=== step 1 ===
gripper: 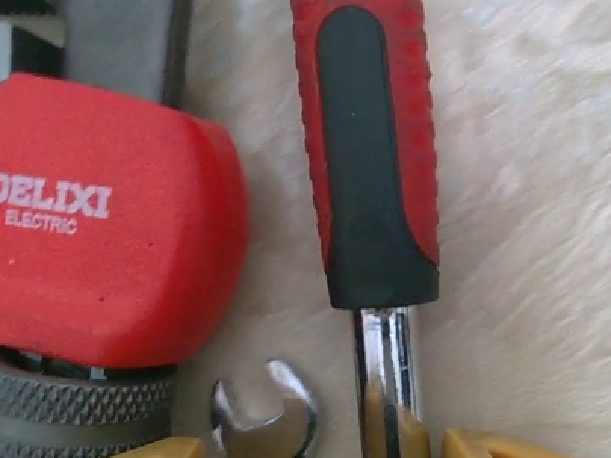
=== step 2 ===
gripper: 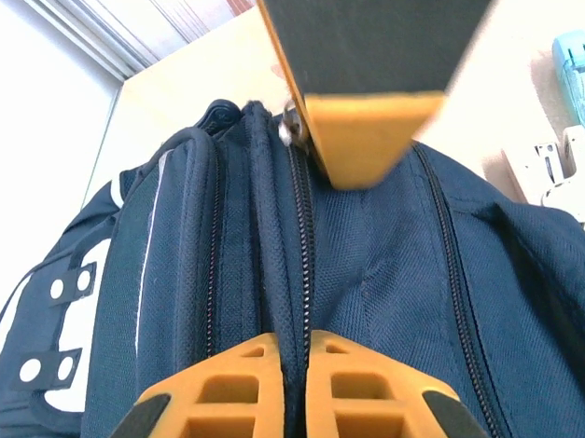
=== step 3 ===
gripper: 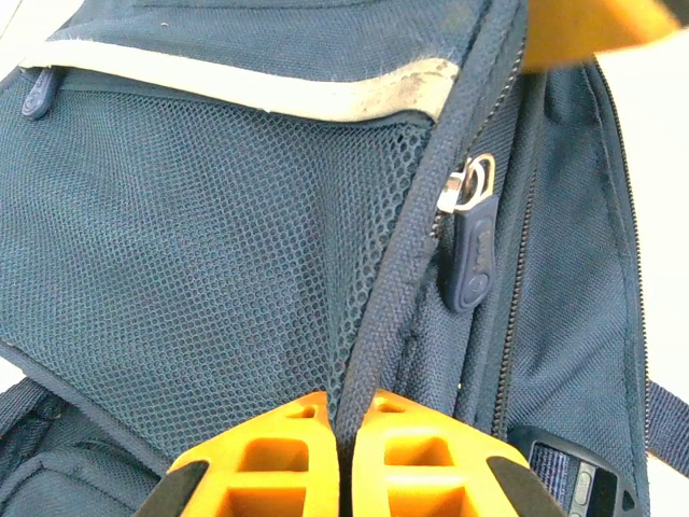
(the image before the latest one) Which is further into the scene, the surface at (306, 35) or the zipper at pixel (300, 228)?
The zipper at pixel (300, 228)
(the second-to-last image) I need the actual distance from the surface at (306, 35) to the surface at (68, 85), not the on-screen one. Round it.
27 in
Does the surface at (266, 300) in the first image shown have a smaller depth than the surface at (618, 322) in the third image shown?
Yes
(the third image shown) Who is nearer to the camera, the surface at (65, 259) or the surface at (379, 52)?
The surface at (379, 52)
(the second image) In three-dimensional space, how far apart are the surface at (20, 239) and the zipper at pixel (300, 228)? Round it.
21 in
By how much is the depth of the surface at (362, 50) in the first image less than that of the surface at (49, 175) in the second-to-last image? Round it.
18 in
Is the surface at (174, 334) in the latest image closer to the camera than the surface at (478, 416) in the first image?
No
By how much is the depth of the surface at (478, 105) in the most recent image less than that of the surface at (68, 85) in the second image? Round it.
21 in
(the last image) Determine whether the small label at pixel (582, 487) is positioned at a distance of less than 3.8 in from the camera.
No
